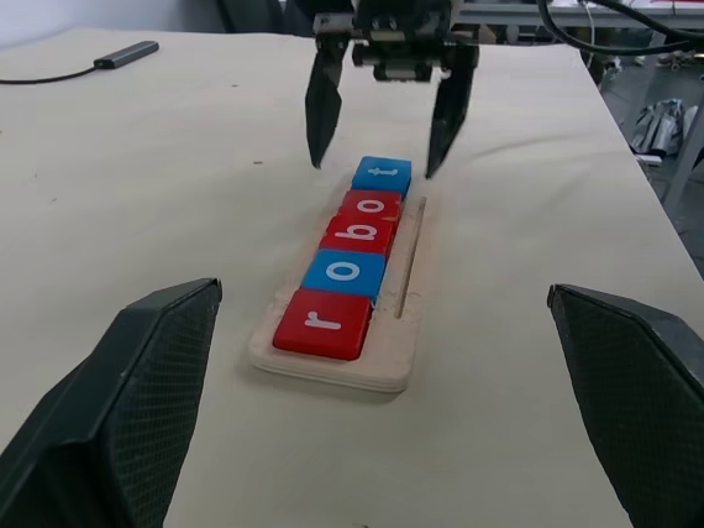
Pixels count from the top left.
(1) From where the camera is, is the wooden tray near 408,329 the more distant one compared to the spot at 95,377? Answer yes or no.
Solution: Yes
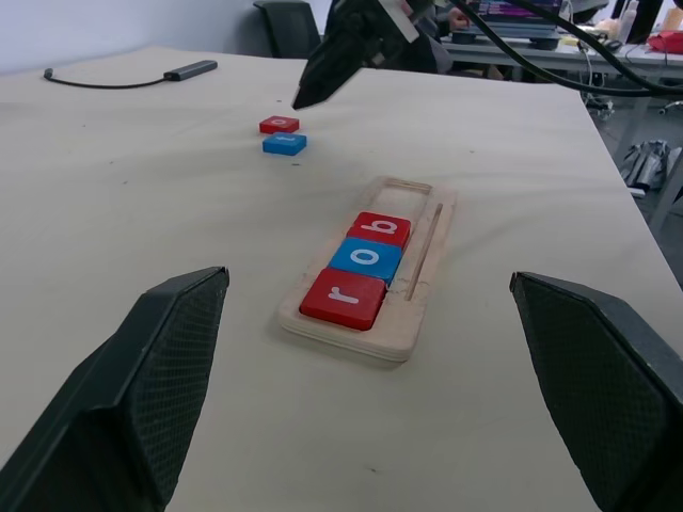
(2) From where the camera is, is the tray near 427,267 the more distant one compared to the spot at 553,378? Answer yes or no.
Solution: Yes
